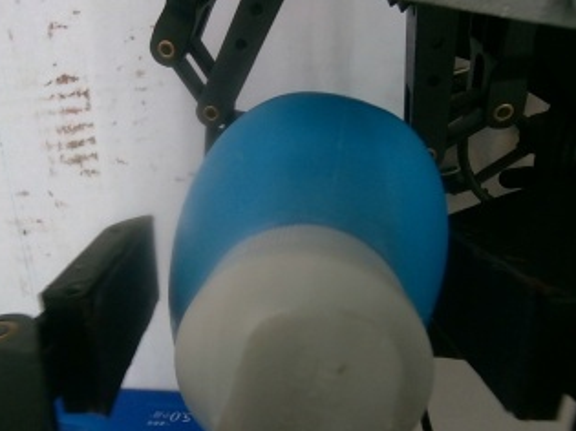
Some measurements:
[INFO] the white cap at 302,353–the spot at pixel 152,84 distance (mm): 255
[INFO] the spot at pixel 152,26–the spot at pixel 24,84 distance (mm): 102
[INFO] the spot at pixel 48,336–the spot at pixel 46,156 distance (mm): 256
